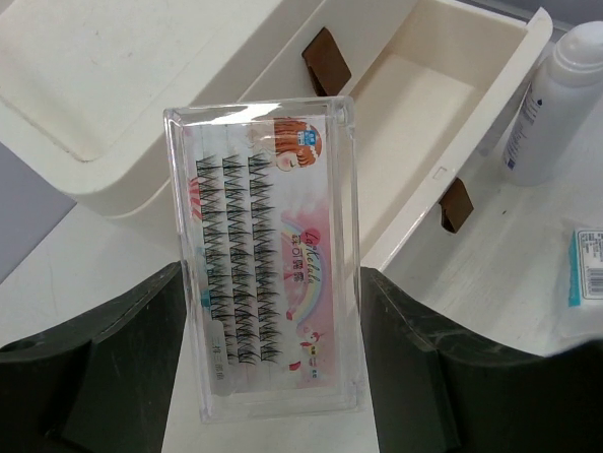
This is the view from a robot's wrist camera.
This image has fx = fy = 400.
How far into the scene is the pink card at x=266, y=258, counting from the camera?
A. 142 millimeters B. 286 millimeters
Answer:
A.
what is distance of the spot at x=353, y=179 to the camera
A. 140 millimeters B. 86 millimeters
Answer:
A.
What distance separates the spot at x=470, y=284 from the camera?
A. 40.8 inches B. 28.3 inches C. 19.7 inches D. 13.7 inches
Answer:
D.
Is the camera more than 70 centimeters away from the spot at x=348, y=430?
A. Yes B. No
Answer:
B.
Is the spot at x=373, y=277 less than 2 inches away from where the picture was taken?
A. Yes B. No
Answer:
B.
